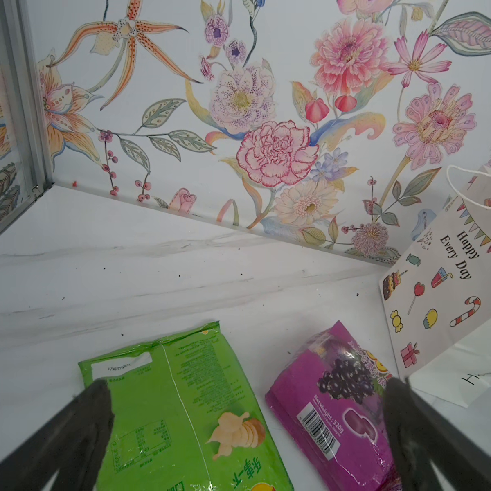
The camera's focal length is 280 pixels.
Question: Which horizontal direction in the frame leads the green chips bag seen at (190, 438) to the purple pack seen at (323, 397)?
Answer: Right.

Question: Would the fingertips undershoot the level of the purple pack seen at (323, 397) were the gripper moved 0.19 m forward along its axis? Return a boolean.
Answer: False

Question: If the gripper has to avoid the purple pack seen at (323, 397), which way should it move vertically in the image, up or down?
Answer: Up.

